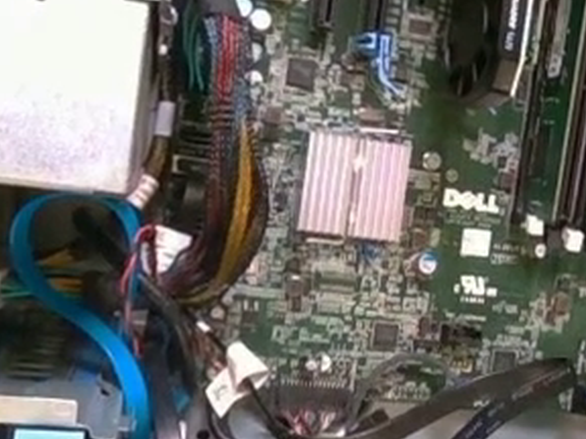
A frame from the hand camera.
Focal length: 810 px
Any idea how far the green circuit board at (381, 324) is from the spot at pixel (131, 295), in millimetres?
136
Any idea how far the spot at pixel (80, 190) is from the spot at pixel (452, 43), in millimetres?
183
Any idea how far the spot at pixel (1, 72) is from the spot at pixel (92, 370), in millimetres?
91
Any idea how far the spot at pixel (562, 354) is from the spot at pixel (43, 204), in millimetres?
239
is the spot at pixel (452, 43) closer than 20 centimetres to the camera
No.
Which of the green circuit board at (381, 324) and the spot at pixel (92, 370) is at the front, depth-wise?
spot at pixel (92, 370)
